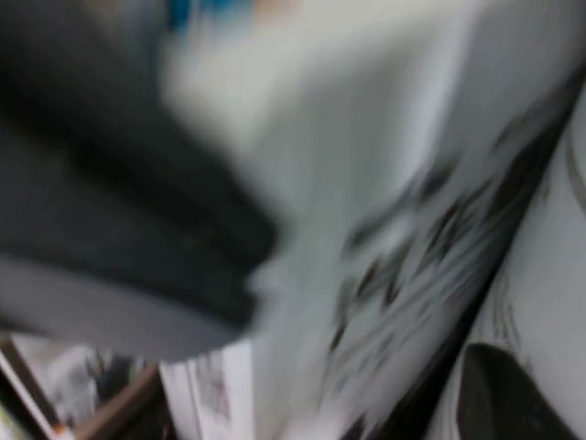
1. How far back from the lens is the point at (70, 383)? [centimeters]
The depth is 18.2cm.
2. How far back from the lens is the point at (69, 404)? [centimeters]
The depth is 18.6cm.
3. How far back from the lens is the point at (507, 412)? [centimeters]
The depth is 8.6cm.
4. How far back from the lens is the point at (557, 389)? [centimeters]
The depth is 9.8cm.
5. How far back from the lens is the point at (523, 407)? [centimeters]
The depth is 8.7cm.
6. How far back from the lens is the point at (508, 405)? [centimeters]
The depth is 8.8cm.
